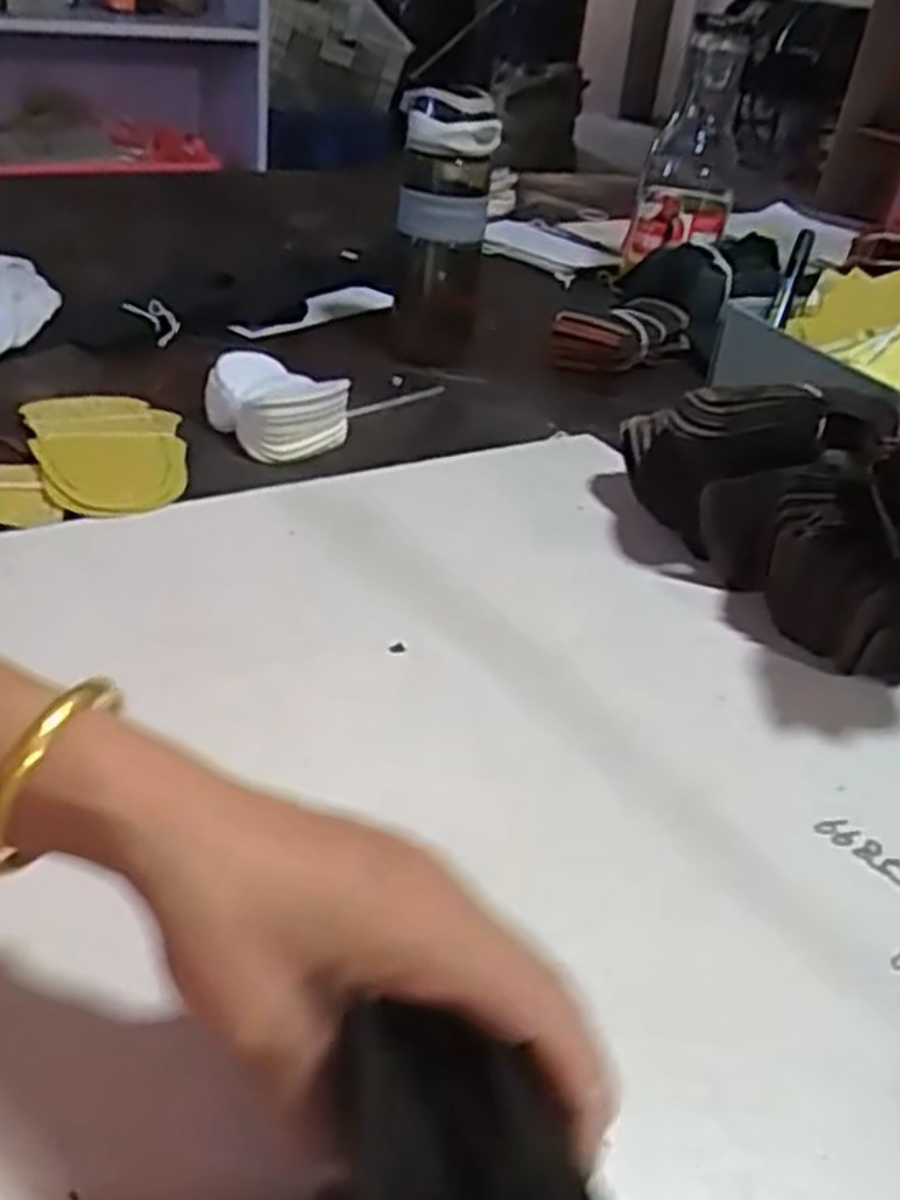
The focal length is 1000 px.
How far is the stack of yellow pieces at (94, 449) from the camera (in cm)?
70.2
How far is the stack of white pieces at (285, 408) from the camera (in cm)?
75.4
